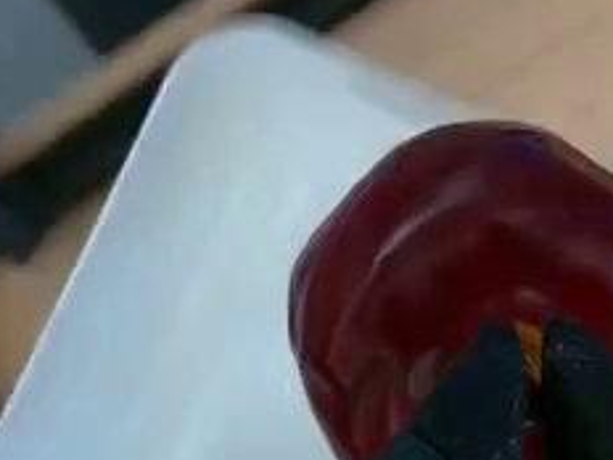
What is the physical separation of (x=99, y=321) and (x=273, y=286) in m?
0.049

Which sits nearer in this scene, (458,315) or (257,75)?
(458,315)

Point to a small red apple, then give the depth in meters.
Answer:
(490, 284), 0.120 meters

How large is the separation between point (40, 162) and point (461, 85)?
15.3 cm

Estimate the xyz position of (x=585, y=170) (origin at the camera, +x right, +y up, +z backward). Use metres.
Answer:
(0.043, 0.009, -0.127)

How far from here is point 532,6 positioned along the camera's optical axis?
11.91 inches

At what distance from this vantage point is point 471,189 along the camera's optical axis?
0.123 metres

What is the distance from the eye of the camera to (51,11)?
4.217 ft

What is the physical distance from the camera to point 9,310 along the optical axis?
1.080ft

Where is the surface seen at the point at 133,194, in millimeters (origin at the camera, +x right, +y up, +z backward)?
(-46, 10, -243)

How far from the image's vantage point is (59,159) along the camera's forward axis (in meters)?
0.321

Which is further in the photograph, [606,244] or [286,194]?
[286,194]

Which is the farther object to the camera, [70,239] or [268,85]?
[70,239]

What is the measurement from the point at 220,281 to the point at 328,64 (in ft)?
0.229

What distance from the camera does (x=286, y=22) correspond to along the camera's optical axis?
31.0cm

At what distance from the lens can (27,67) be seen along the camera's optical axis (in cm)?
128.6

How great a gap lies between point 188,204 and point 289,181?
0.028m

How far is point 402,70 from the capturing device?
0.311 metres
